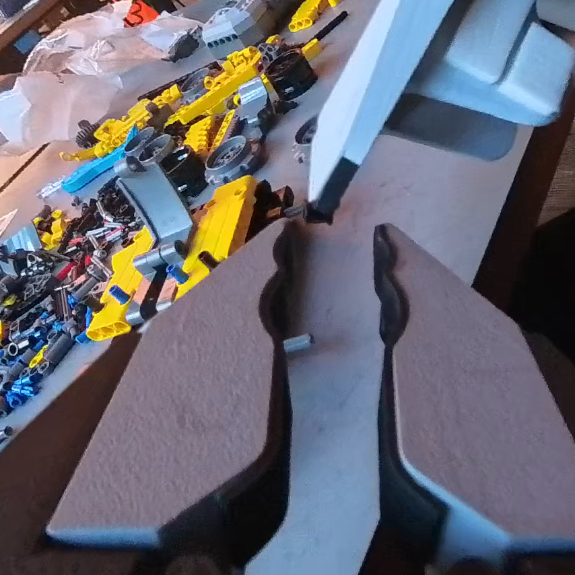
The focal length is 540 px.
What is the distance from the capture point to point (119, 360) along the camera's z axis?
0.301 ft

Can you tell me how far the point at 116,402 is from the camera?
0.276ft

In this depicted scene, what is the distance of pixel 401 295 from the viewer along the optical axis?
0.10 metres

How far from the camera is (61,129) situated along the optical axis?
567 millimetres

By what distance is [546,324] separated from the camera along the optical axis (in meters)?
0.26

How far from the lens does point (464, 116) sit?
17.6 centimetres
